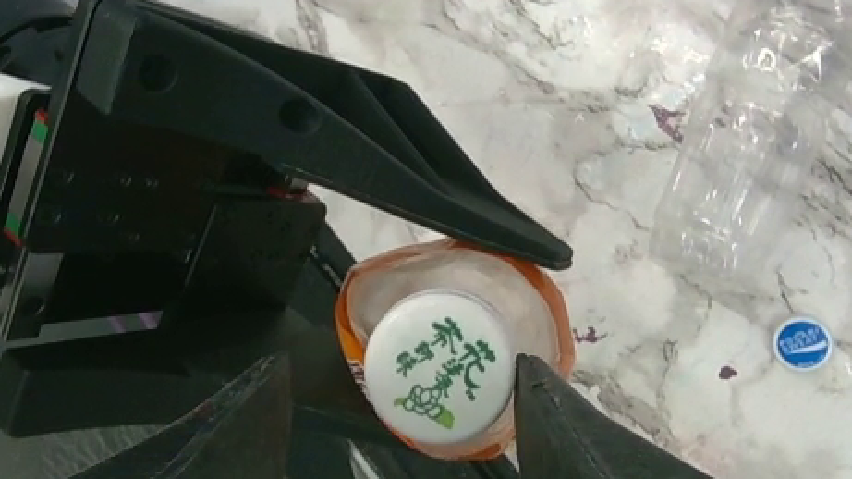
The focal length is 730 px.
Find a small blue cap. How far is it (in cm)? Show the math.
Pixel: (801, 337)
Opposite edges: (803, 319), (803, 370)
Size in pixels = 370 − 319 = 51 px
True size ≈ 2.8 cm
Depth = focal length × true size ÷ size in pixels = 730 × 2.8 ÷ 51 = 40.1 cm
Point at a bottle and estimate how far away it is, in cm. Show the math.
Pixel: (788, 50)
Opposite edges: (718, 51), (834, 103)
Size in pixels = √((834 − 718)² + (103 − 51)²) = 127 px
True size ≈ 6.7 cm
Depth = focal length × true size ÷ size in pixels = 730 × 6.7 ÷ 127 = 38.5 cm
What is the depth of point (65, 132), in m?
0.15
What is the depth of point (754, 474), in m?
0.41
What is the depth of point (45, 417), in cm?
17.2
